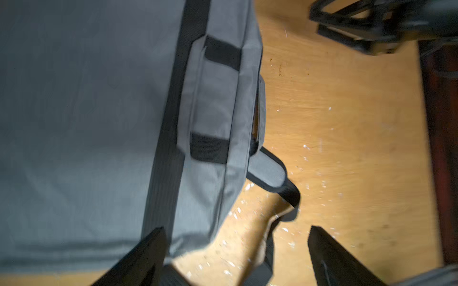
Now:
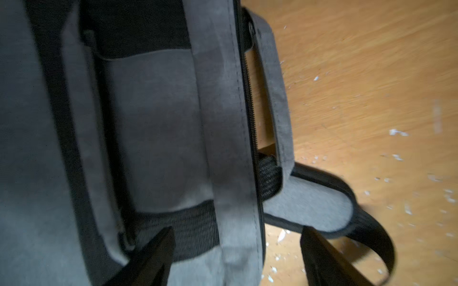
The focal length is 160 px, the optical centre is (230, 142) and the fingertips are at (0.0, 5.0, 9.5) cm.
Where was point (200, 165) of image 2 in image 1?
[228, 119]
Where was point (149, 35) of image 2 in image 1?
[222, 59]
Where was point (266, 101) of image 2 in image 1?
[257, 110]
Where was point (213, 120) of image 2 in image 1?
[240, 102]
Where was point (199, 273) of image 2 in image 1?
[212, 175]
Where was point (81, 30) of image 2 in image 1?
[204, 45]
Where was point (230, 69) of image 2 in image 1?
[251, 86]
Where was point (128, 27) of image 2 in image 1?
[215, 52]
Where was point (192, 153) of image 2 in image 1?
[227, 112]
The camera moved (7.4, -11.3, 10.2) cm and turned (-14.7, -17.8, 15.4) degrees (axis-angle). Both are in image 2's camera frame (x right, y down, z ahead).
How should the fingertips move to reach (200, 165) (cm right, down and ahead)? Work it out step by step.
Match in image 1: (228, 119)
Lens distortion: small
With the camera's turn undone = (228, 119) rotated by (14.7, 17.8, -15.4) degrees = (268, 67)
Disparity in y = 67 − 165 = -98 px
Pixels from centre = 67 − 142 = -75 px
Depth = (focal length × move down − pixels from centre × move ahead) / disparity = (160 × (-11.3) − (-75) × 10.2) / (-98) = (-1808 − (-765)) / (-98) = -1043 / (-98) = 10.6 cm
Right of the camera = (x − centre x) × depth / focal length = (200 − 230) × 10.6 / 160 = -2.0 cm
Down from the camera = (y − centre y) × depth / focal length = (165 − 142) × 10.6 / 160 = 1.5 cm
Offset = (right, down, depth) − fingertips = (-2.0, 1.5, 10.6) − (0.0, 5.0, 9.5) = (-2.0, -3.5, 1.1) cm
If I closed now, would that point be between the fingertips? no
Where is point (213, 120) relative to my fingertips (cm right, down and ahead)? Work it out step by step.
Match in image 1: (240, 102)
Lens distortion: small
With the camera's turn undone = (240, 102) rotated by (14.7, 17.8, -15.4) degrees = (277, 41)
Disparity in y = 41 − 120 = -79 px
Pixels from centre = 41 − 142 = -101 px
Depth = (focal length × move down − pixels from centre × move ahead) / disparity = (160 × (-11.3) − (-101) × 10.2) / (-79) = (-1808 − (-1030.2)) / (-79) = -777.8 / (-79) = 9.8 cm
Right of the camera = (x − centre x) × depth / focal length = (213 − 230) × 9.8 / 160 = -1.0 cm
Down from the camera = (y − centre y) × depth / focal length = (120 − 142) × 9.8 / 160 = -1.3 cm
Offset = (right, down, depth) − fingertips = (-1.0, -1.3, 9.8) − (0.0, 5.0, 9.5) = (-1.0, -6.3, 0.3) cm
If I closed now, would that point be between the fingertips? no
